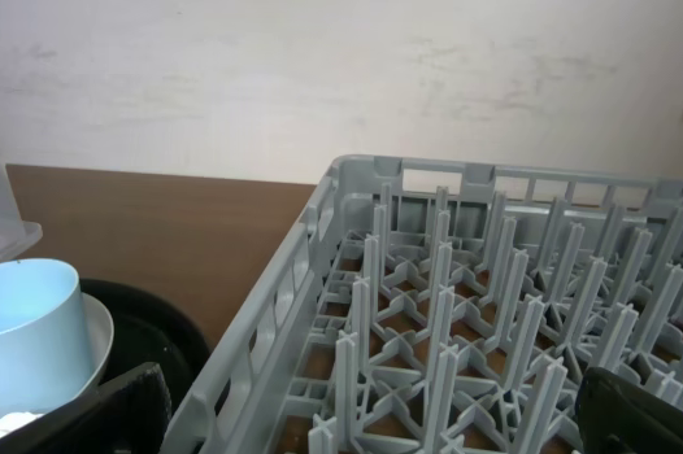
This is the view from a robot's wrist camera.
<question>Along the tool's pointing axis, how far past the tip is the blue cup?</question>
<answer>0.094 m</answer>
<question>Figure out whether the blue cup lies left or right of the hand.</question>
<answer>left</answer>
